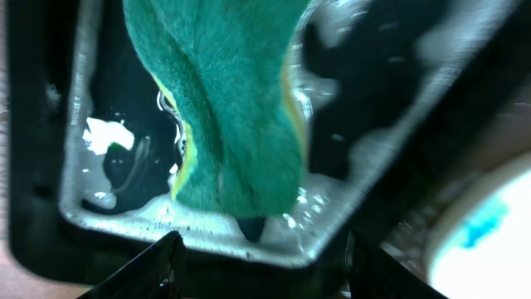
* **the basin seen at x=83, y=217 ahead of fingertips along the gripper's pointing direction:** 6 cm
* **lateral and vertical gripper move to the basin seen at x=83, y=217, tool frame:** 11 cm to the left, then 4 cm down
